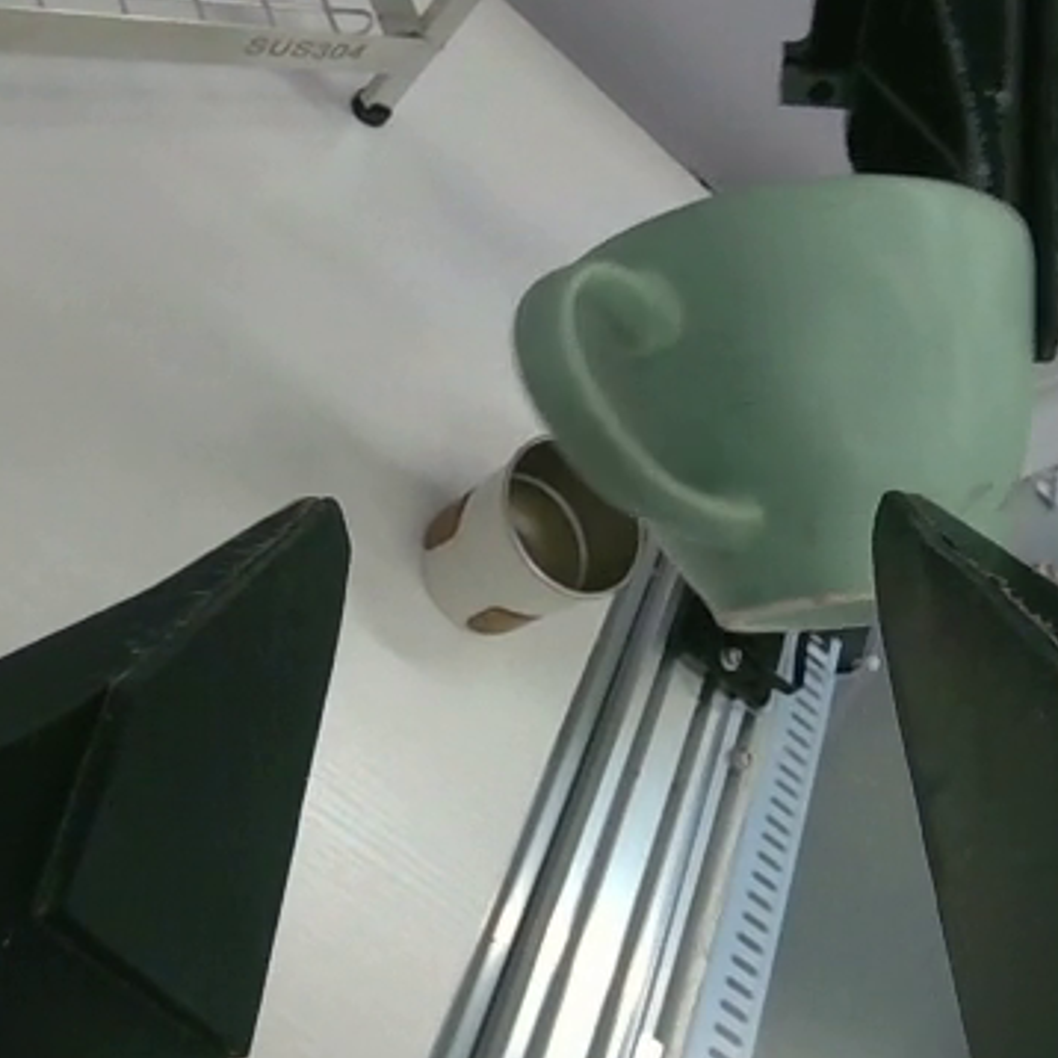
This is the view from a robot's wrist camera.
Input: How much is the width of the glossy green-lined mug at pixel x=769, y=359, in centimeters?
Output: Approx. 8.3 centimetres.
